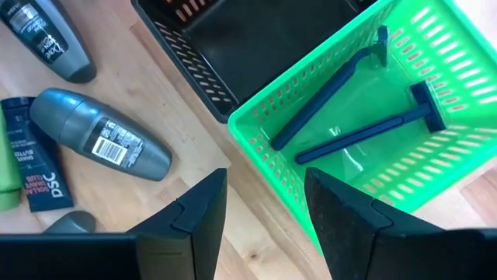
Query: Give the depth of the green basket @ [435, 175] relative to the camera. Report lengths in millimetres.
Result: It's about 159 mm away.
Query: how much do we shift the wrist sideways to center the fingers on the green basket @ [435, 175]
Report lengths in millimetres.
Result: 108 mm to the right, approximately.
